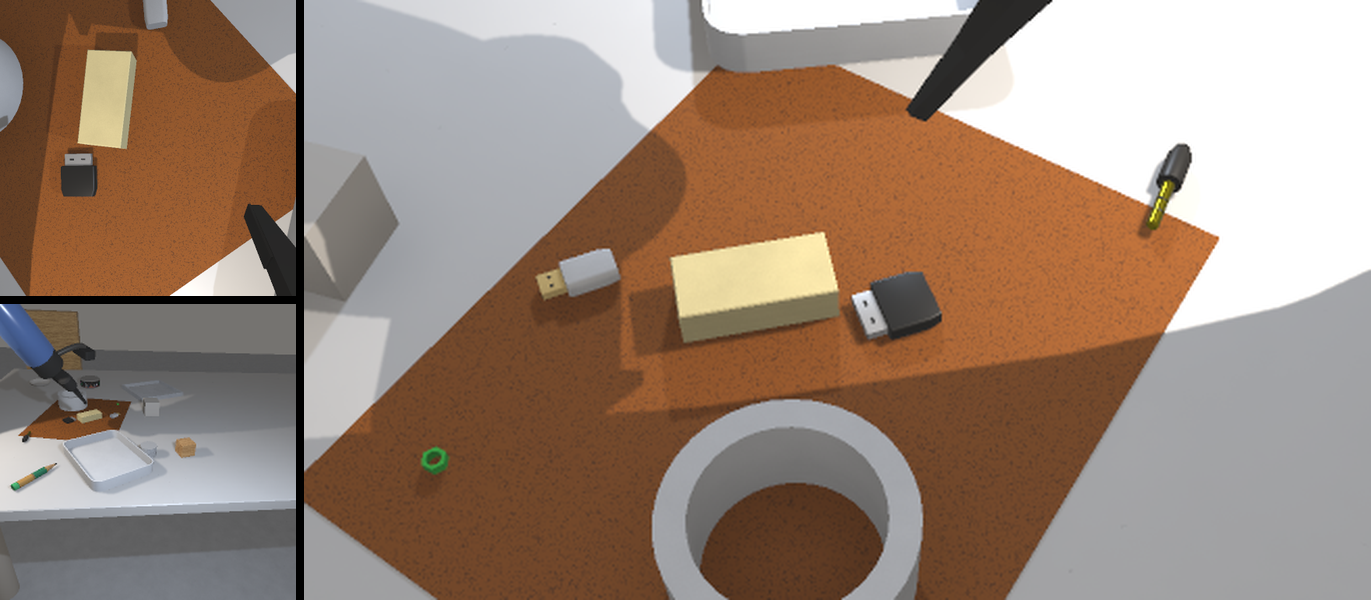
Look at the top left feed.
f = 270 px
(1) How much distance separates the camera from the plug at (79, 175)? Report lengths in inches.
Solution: approximately 8.6 inches
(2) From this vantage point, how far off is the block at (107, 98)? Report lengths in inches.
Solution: approximately 8.1 inches
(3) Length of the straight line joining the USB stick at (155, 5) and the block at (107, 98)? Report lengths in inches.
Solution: approximately 3.2 inches
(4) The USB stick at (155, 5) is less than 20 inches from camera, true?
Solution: yes
